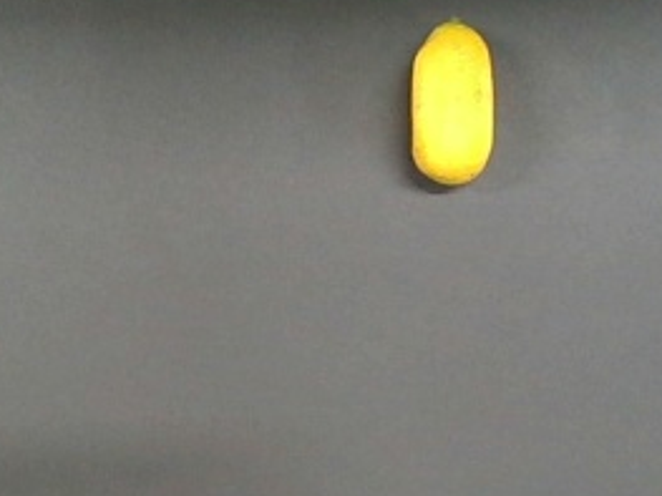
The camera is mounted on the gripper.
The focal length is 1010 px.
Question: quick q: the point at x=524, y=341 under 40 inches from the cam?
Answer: Yes.

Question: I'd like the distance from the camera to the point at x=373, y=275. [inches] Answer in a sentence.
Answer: The depth of the point at x=373, y=275 is 22.6 inches.

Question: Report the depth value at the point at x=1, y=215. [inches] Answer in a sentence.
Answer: Measured from the camera, the point at x=1, y=215 is 22.6 inches away.

